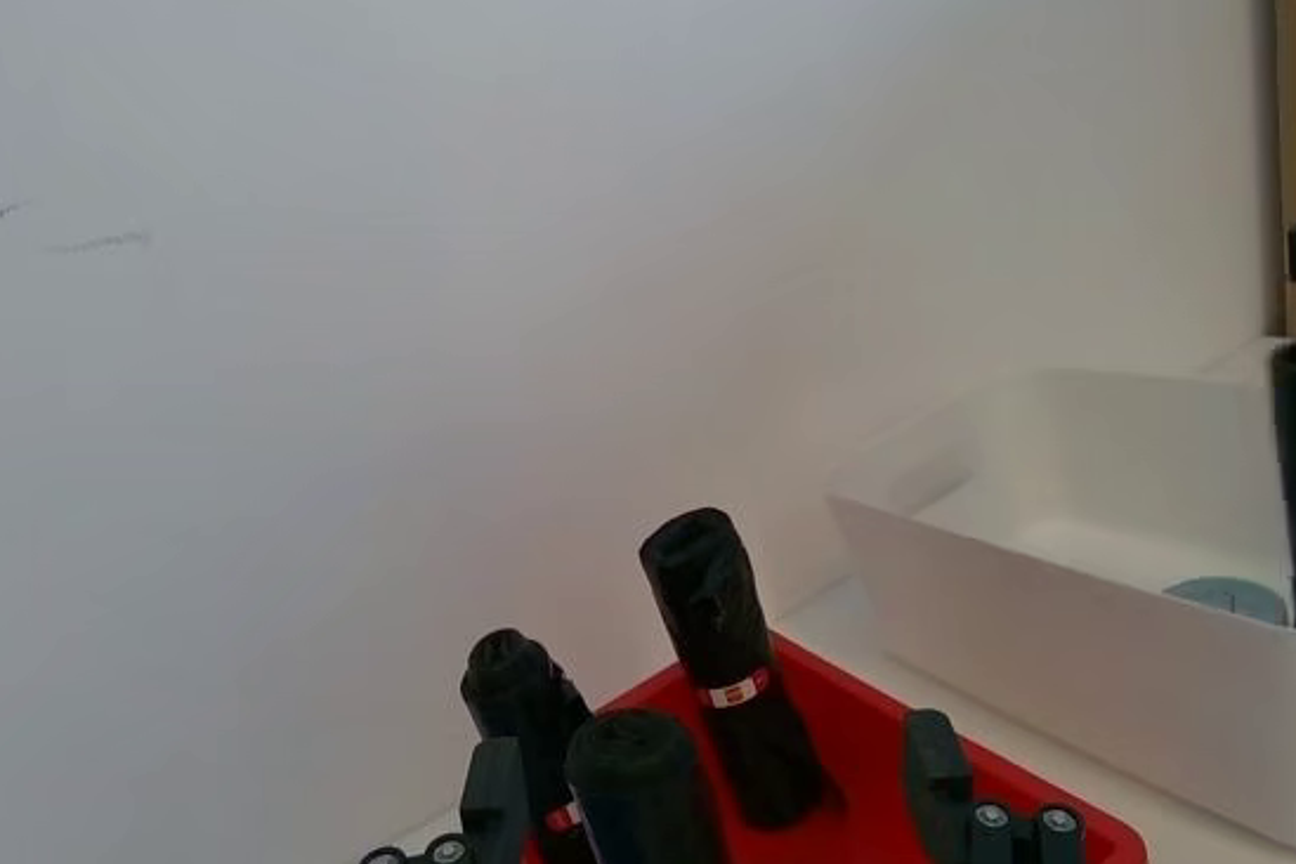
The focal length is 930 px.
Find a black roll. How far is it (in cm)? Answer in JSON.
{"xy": [695, 558], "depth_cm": 39.3}
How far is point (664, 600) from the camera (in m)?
0.40
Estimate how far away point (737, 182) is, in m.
0.56
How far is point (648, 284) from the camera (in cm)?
54.4
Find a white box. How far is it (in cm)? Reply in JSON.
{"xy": [1018, 527], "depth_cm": 62.6}
